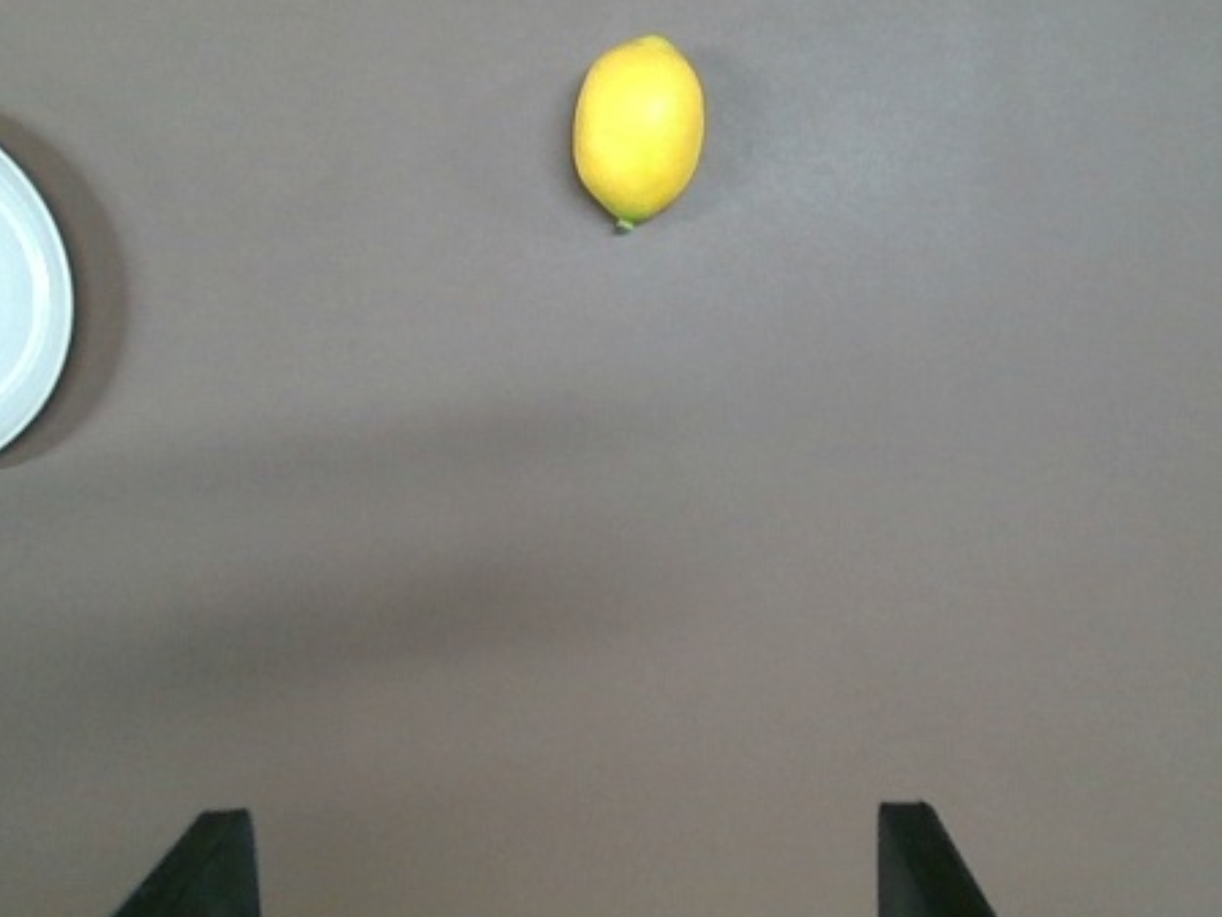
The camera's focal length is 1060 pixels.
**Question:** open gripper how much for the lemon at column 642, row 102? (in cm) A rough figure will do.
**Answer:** 6

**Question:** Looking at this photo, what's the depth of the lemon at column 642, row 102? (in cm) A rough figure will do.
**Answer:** 50

